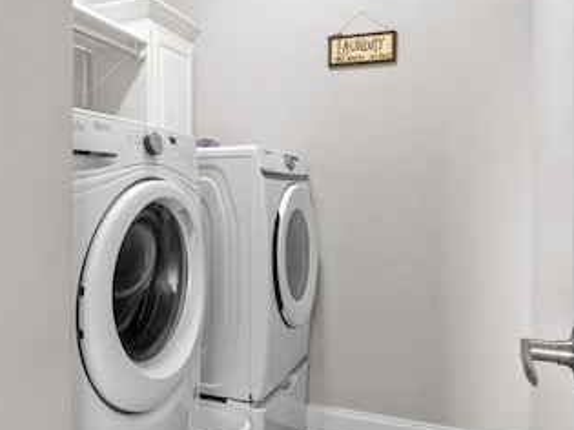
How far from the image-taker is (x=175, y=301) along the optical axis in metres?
1.42

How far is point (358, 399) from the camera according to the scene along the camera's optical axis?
251 cm

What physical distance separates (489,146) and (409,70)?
0.46m

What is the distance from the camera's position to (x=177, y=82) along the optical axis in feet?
8.21

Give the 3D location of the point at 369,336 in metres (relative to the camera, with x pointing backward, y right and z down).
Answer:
(-2.51, 0.34, 0.54)

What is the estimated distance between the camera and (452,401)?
240 cm

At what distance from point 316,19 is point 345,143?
1.93 ft

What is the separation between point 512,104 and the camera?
2346mm

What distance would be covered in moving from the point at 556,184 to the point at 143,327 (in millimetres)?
1219

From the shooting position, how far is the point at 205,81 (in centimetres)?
270

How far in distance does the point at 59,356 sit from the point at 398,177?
1.98 meters

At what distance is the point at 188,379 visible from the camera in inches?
55.3

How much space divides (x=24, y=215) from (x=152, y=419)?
0.75 m

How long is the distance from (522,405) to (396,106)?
4.27ft

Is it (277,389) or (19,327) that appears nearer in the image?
(19,327)

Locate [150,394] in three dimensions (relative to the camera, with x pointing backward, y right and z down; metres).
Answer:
(-1.15, -0.30, 0.39)

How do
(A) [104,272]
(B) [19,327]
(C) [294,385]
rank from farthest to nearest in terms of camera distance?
1. (C) [294,385]
2. (A) [104,272]
3. (B) [19,327]

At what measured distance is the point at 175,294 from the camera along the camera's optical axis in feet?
4.69

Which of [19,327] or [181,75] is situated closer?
[19,327]

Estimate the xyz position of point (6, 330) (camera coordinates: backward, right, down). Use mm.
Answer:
(-586, -327, 135)

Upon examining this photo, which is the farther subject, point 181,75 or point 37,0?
point 181,75

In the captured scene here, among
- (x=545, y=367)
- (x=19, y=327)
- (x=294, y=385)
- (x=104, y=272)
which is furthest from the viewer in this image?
(x=294, y=385)

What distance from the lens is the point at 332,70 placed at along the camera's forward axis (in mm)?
2536
